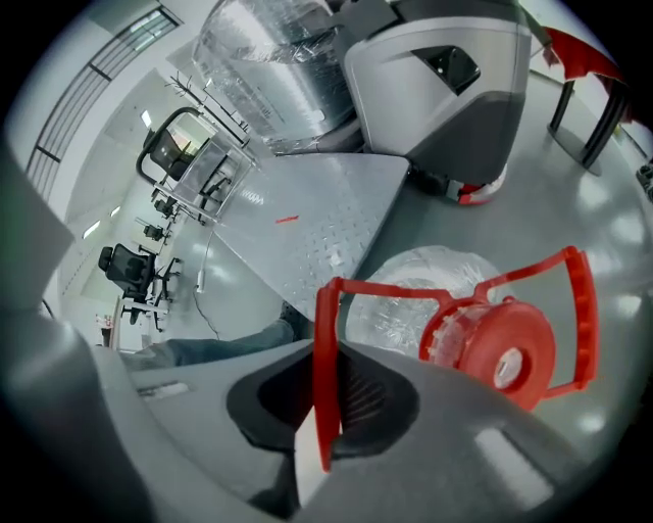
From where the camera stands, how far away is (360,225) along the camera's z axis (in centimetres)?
45.3

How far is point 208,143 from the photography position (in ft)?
2.126

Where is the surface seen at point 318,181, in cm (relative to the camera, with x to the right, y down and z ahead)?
(-3.9, -34.3, 60.3)

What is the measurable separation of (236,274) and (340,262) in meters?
0.838

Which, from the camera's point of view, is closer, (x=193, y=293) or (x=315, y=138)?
(x=315, y=138)

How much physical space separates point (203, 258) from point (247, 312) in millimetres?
949

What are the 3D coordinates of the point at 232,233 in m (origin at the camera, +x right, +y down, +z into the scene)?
(-0.531, -0.165, 0.769)

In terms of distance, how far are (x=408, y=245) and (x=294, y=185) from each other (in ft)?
1.845

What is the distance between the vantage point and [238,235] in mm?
730

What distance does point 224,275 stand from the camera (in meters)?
1.014

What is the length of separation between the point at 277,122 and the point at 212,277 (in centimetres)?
118.5

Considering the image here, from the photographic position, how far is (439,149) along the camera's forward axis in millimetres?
361

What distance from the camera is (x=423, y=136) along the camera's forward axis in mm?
358

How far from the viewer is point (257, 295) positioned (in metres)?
0.817

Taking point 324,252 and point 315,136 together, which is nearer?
point 324,252

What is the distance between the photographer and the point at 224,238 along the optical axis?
790mm

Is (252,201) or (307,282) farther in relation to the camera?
(252,201)
